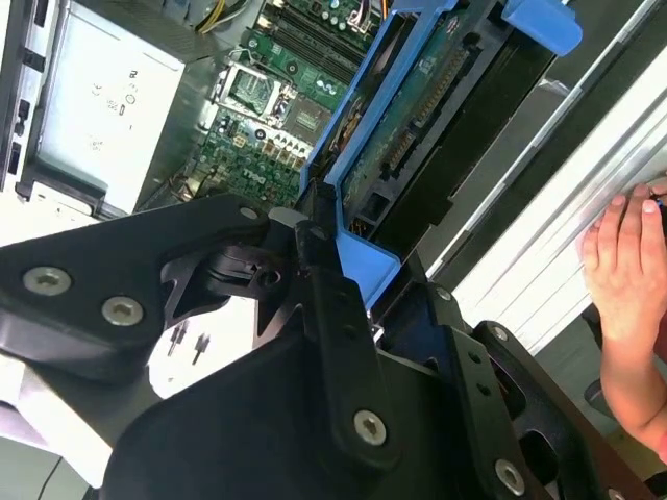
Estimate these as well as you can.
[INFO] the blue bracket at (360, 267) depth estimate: 5 inches
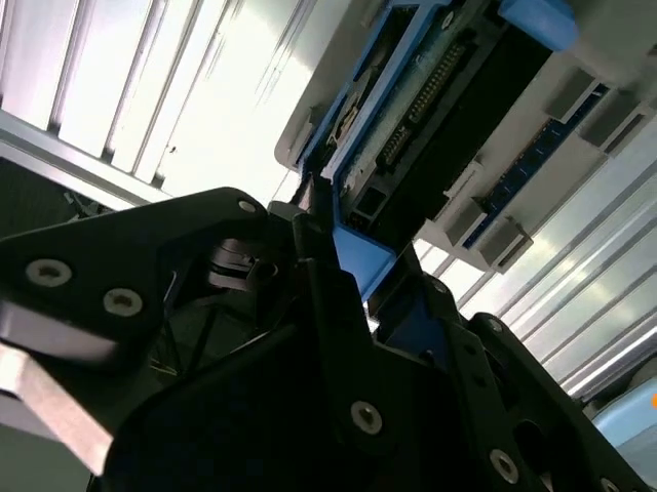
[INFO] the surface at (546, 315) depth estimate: 15 inches
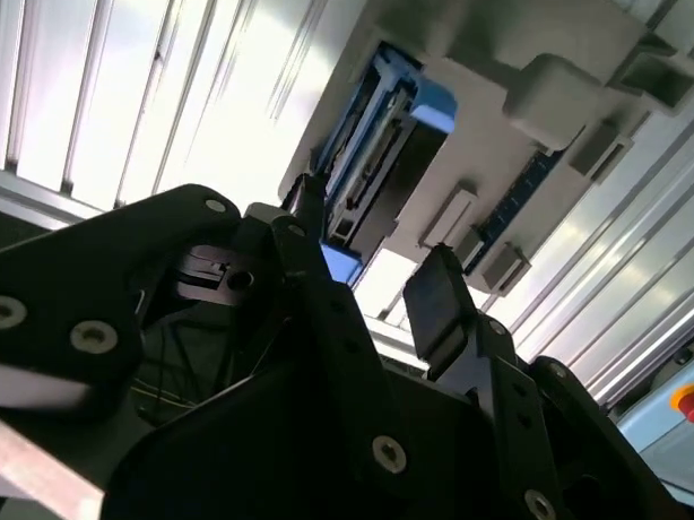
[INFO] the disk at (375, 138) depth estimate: 7 inches
